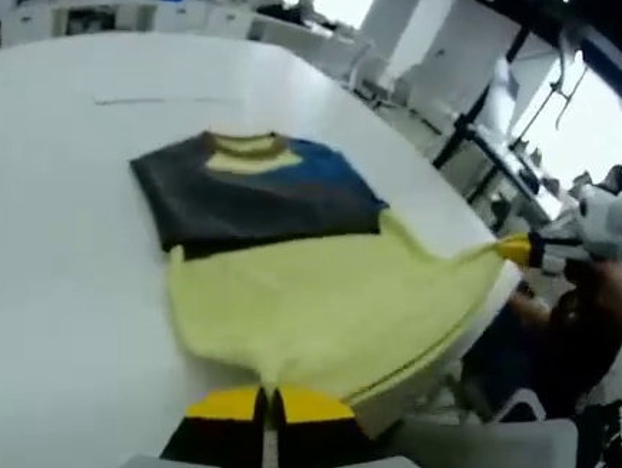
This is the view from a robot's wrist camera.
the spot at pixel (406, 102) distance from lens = 329.2cm.
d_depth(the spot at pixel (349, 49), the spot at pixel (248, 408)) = 224.0cm.
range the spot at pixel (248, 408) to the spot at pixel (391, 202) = 45.4cm.
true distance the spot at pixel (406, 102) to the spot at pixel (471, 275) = 353.9cm.
